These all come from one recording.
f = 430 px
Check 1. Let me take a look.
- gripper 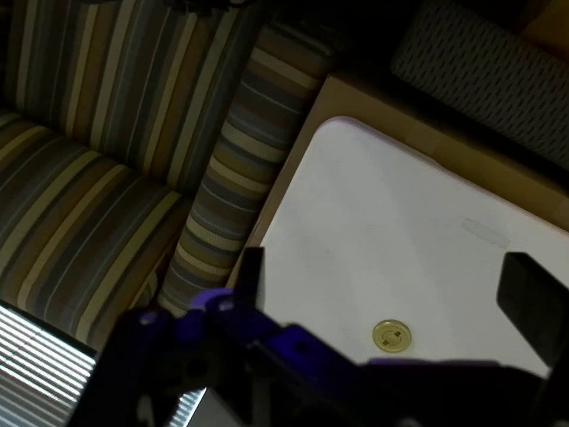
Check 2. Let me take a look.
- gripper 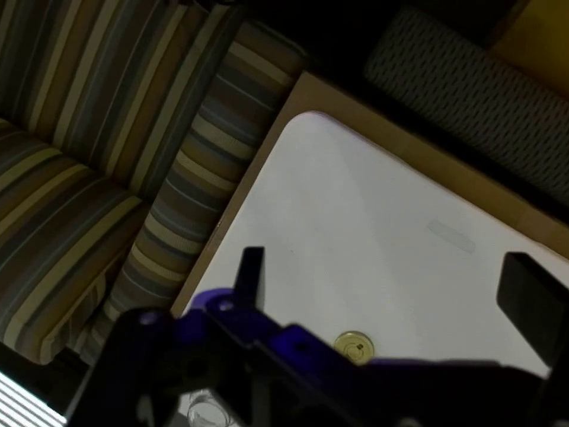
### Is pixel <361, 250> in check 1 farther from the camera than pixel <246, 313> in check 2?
Yes.

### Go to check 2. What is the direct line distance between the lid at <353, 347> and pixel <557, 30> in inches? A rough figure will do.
Around 24 inches.

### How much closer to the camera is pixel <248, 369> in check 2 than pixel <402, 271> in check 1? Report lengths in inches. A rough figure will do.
24 inches.

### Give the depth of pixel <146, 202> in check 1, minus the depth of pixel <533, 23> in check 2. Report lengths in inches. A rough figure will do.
12 inches.

